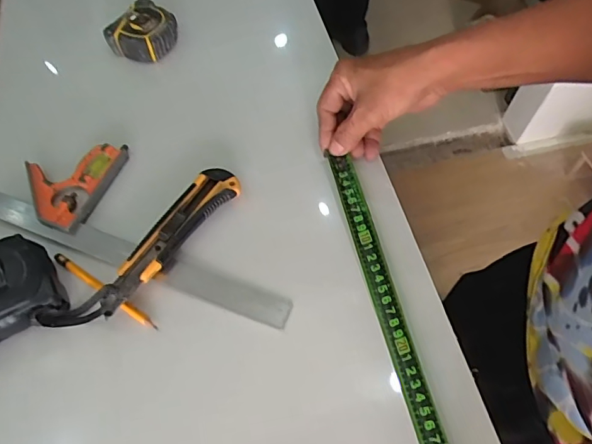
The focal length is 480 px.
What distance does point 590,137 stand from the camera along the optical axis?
152.5 cm

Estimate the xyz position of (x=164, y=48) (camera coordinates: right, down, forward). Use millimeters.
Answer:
(-148, -194, 532)

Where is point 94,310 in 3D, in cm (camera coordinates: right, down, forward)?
(-16.5, 7.2, 39.2)

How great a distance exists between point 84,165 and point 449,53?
34.4 cm

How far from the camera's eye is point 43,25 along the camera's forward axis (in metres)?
1.18

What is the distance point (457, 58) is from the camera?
0.39m

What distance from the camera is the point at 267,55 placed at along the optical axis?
163.2 cm

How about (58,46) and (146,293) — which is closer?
(146,293)

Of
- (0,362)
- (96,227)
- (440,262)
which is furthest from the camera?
(440,262)

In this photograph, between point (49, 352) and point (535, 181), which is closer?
point (49, 352)

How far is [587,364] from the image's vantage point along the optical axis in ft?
1.06

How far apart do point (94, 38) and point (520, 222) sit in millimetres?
1237

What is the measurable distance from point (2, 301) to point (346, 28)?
1.51m

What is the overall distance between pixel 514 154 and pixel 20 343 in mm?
1462

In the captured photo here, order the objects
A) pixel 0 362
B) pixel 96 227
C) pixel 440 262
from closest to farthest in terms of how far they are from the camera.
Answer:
pixel 0 362 → pixel 96 227 → pixel 440 262

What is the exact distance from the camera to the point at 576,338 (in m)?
0.33

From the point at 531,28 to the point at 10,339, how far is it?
1.580 ft

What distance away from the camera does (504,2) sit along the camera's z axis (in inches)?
66.07

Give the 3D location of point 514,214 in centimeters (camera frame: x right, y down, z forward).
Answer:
(58.7, -2.1, 130.6)

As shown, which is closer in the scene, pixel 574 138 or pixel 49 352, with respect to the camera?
pixel 49 352

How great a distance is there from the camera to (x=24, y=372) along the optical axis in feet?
1.27

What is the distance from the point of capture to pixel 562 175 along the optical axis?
146.4cm

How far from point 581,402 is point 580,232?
0.13 meters
